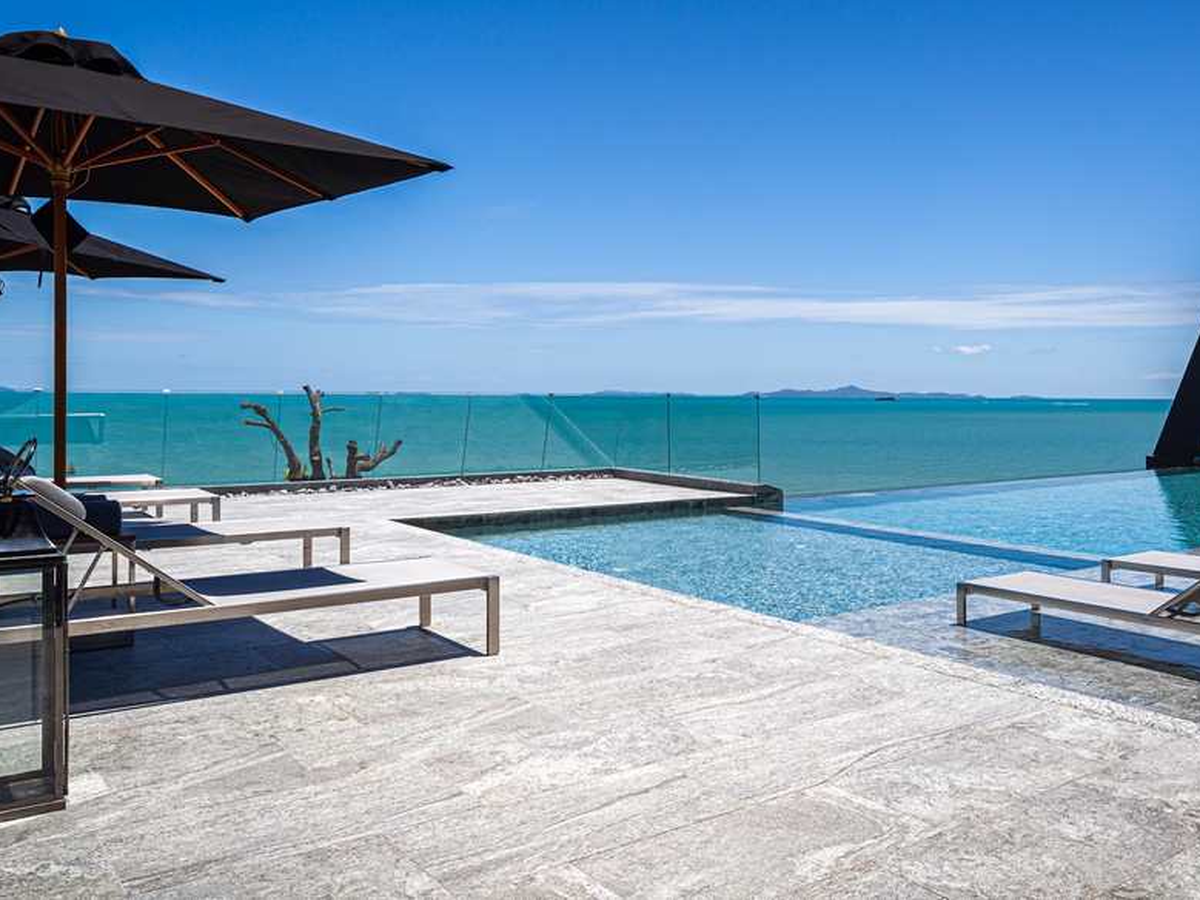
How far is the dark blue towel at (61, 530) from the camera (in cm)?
452.3
